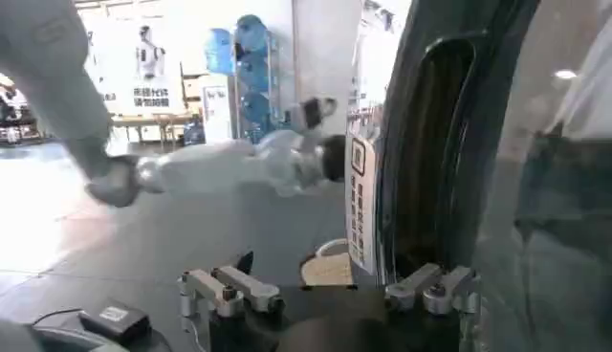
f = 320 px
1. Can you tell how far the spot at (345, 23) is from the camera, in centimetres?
331.4 cm
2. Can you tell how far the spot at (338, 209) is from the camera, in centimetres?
194.0 cm
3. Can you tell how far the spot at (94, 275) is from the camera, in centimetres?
118.7 cm
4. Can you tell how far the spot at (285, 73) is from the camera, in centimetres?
359.0 cm
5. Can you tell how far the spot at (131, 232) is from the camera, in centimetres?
158.2 cm
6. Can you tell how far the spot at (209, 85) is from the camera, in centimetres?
347.3 cm
